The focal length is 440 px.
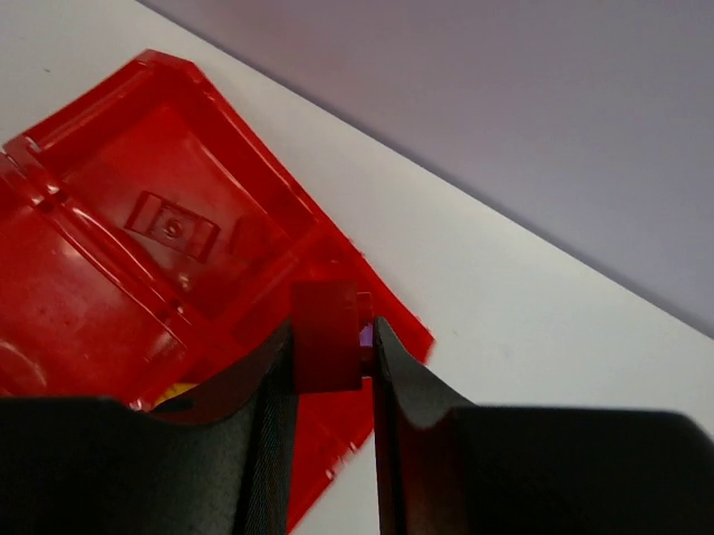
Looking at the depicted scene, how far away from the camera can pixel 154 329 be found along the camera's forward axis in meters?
0.332

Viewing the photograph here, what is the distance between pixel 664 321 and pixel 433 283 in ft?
1.355

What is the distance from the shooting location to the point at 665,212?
38.3 centimetres

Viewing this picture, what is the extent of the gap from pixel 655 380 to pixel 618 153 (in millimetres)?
449

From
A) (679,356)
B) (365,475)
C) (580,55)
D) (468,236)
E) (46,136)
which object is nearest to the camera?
(580,55)

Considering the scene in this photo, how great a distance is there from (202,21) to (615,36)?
0.937 feet

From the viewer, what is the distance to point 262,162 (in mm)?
296

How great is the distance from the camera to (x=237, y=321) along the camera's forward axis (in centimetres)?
28.8

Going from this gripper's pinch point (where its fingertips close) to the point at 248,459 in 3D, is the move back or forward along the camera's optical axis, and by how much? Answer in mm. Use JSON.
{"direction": "back", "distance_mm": 82}

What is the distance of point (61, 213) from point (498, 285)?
41.2 centimetres

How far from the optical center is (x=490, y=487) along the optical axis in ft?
0.112

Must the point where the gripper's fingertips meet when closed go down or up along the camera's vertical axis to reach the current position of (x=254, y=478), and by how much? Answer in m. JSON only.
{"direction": "down", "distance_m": 0.017}

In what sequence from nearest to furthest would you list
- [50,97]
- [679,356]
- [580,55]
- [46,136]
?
[580,55] < [46,136] < [50,97] < [679,356]

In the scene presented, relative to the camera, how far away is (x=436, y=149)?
415mm

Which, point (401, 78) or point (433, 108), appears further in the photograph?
point (433, 108)

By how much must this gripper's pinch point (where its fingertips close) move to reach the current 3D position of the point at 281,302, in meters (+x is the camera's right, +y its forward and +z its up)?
(-0.046, 0.158, -0.005)

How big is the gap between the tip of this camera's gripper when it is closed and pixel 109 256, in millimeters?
175

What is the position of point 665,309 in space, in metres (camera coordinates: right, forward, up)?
(0.453, 0.630, -0.057)

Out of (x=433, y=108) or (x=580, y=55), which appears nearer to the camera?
(x=580, y=55)

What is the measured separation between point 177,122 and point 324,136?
12.7 cm

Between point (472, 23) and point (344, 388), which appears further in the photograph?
point (472, 23)

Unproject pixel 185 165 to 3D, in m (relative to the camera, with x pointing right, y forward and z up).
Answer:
(-0.134, 0.343, 0.083)

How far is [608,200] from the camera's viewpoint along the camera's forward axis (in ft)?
1.301

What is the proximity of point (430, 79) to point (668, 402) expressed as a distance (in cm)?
61.5

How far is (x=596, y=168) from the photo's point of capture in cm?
35.3

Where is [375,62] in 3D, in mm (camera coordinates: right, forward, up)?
(15, 317, 152)

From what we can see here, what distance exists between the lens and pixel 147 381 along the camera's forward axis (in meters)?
0.272
